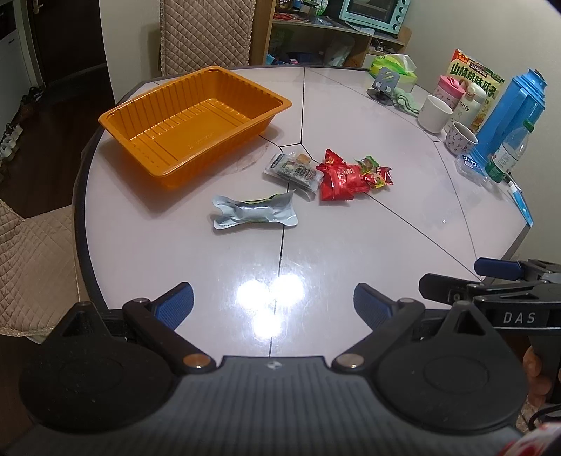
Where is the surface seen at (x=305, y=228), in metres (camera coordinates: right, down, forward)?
(0.045, 0.009, 0.368)

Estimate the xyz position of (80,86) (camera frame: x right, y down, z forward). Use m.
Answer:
(-1.898, -1.324, 1.775)

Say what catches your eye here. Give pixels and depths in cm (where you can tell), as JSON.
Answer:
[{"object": "orange tray", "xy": [196, 123], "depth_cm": 45.9}, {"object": "blue flask", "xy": [508, 116]}, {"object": "water bottle", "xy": [508, 153]}, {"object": "silver foil pouch", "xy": [254, 212], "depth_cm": 34.2}, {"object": "round table", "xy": [351, 252], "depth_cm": 35.7}]

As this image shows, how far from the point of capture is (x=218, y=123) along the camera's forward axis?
1.528 feet

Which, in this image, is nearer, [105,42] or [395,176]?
[395,176]

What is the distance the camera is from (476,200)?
1.603 feet

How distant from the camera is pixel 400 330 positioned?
70 millimetres

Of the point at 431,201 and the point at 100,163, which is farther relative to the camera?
the point at 431,201

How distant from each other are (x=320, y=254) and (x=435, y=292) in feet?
0.653

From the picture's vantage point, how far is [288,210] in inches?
14.64

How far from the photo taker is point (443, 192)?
475 mm

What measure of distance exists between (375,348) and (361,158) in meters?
0.467

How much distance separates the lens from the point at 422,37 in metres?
1.046

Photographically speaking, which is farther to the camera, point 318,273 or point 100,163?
point 100,163

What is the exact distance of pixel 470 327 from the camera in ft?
0.223

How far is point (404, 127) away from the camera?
1.949ft

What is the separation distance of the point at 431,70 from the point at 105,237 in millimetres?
1657

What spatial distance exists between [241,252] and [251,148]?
199 millimetres
